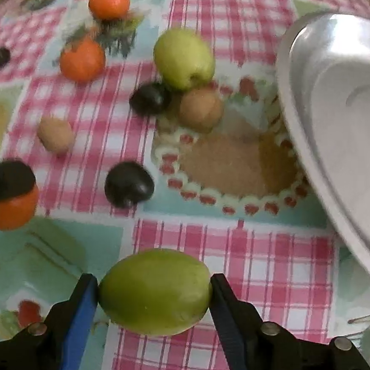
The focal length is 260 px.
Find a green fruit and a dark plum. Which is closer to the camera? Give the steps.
Green fruit: at (154, 291), depth ≈ 9.9 cm
Dark plum: at (129, 185), depth ≈ 14.0 cm
Comparison: 9.9 < 14.0
Closer to the camera: green fruit
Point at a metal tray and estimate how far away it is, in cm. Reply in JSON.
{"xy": [312, 62], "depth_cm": 14.2}
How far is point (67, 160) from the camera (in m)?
0.173
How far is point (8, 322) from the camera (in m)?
0.153
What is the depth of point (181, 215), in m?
0.149
